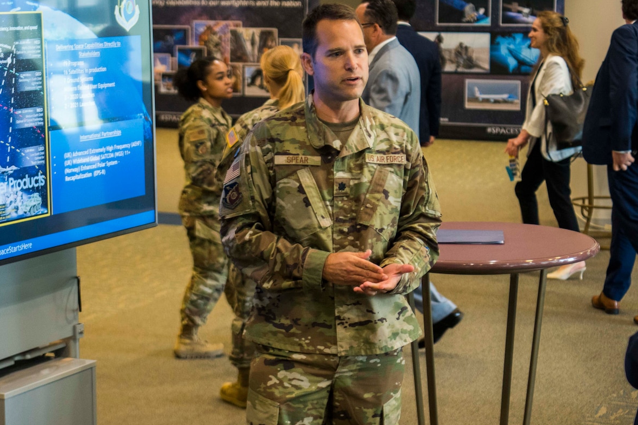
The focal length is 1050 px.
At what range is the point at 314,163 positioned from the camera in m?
2.51

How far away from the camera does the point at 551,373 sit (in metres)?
4.86

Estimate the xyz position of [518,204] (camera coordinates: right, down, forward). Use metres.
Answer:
(1.79, -0.07, 9.41)

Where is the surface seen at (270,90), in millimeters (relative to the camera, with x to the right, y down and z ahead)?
(-189, -473, 4089)

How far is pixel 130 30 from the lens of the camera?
276cm

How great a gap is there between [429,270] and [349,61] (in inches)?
22.9

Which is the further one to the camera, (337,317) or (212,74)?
(212,74)

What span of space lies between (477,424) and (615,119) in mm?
2106

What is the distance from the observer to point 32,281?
8.76 ft

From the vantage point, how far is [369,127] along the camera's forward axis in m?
2.56

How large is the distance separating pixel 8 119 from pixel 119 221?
47 centimetres

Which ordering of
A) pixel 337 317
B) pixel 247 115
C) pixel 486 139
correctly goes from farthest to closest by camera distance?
pixel 486 139 > pixel 247 115 > pixel 337 317

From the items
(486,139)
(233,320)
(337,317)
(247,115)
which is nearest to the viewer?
(337,317)

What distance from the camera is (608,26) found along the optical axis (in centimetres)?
782

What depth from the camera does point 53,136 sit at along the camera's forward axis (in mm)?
2527

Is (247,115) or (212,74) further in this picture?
(212,74)

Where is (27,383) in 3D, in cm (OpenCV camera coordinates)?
(-72, 42, 259)

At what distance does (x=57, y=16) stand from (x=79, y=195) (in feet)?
1.43

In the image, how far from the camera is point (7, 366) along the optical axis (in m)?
2.66

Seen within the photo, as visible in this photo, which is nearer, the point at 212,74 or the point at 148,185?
the point at 148,185

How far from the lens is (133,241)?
829cm

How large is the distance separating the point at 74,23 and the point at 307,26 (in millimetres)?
567

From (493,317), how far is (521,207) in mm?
1021
